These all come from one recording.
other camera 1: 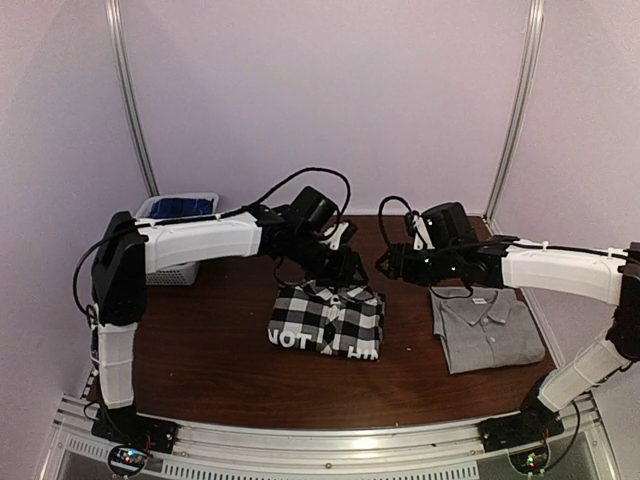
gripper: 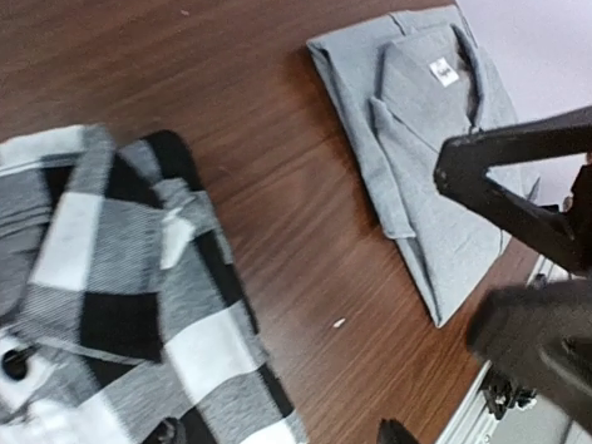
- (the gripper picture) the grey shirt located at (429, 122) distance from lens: 303 mm
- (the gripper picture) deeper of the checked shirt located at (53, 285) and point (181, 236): point (181, 236)
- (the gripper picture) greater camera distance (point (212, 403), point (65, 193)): point (212, 403)
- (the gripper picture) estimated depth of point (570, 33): 397 mm
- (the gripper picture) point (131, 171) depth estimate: 169 mm
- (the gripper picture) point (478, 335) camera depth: 67 mm
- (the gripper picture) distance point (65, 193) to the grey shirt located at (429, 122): 254 mm
